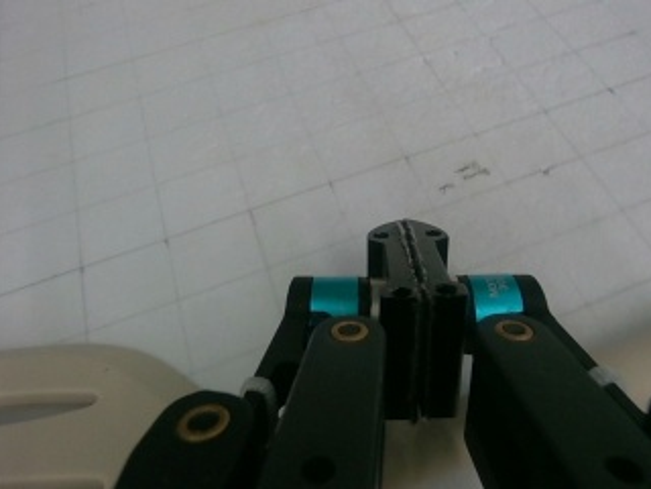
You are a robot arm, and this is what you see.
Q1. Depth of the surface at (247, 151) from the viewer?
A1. I'd estimate 13.7 cm.

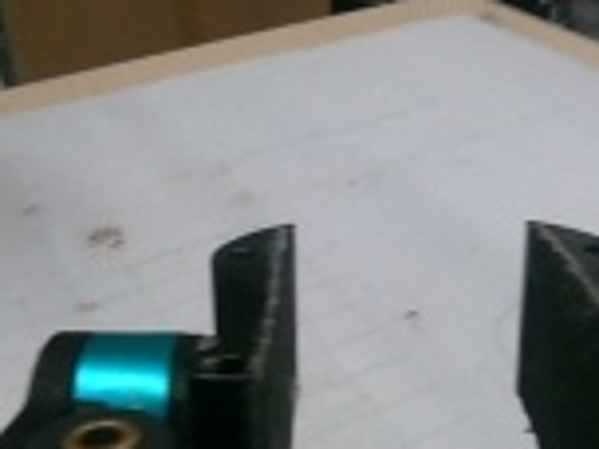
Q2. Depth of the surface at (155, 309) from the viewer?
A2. I'd estimate 36.0 cm.

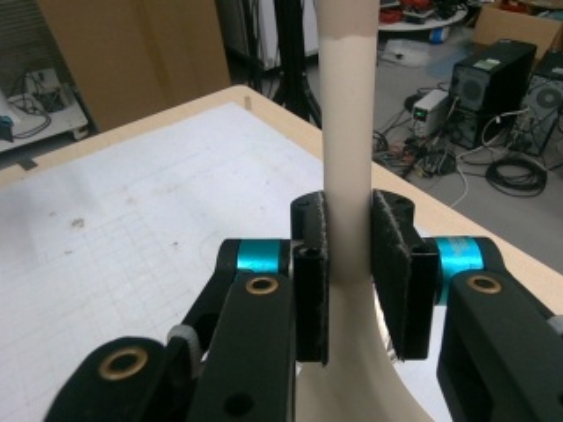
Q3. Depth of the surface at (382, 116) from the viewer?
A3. I'd estimate 194.9 cm.

